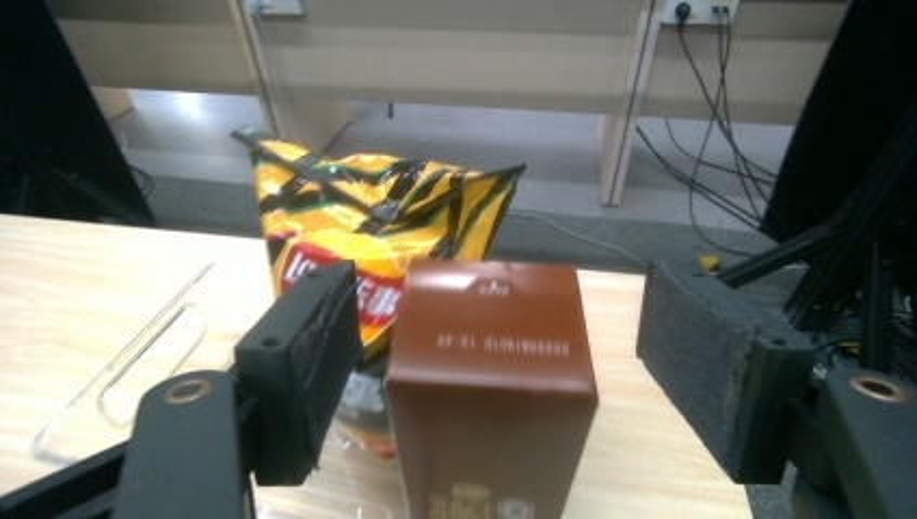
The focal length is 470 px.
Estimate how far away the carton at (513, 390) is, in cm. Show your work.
Actual size ≈ 5.1 cm
Edge pixels: (388, 390), (595, 390)
Apparent size = 595 - 388 = 207 px
Distance from the camera = focal length · actual size / apparent size = 470 · 5.1 / 207 = 11.6 cm
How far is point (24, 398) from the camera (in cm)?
34.0
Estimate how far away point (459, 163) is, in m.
1.837
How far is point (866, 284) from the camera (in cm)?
95.5
